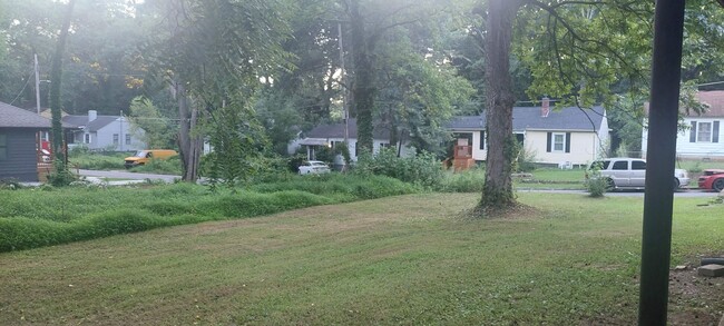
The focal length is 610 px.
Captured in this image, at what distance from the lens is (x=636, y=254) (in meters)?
8.82

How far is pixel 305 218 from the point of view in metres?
15.9

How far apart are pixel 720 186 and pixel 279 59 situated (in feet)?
85.1

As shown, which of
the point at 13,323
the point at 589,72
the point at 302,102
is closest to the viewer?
the point at 13,323

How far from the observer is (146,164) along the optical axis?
46.8 metres

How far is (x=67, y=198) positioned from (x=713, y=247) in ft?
45.0

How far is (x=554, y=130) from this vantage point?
42.6m

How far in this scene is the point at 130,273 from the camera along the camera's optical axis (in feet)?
28.9

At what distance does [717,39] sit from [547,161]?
3124cm

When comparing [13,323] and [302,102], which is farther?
[302,102]

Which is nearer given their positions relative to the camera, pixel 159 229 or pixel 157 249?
pixel 157 249

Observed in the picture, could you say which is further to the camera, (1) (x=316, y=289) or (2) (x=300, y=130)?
(2) (x=300, y=130)

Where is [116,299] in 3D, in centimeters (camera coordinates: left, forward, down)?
(290, 715, 162)

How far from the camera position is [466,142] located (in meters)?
44.8

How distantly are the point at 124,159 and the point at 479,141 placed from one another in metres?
29.9

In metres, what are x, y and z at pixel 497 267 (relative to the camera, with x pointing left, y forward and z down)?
(-1.82, 8.16, 1.41)

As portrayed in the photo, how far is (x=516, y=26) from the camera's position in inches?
664

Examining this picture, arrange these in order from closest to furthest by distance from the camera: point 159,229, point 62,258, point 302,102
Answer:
1. point 62,258
2. point 159,229
3. point 302,102

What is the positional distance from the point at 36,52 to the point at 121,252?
35190mm

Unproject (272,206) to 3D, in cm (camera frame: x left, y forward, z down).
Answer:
(265, 1791, 128)

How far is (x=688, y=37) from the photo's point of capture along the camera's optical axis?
44.5 feet

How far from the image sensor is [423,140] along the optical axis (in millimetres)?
40094

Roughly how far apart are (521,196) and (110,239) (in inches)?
617
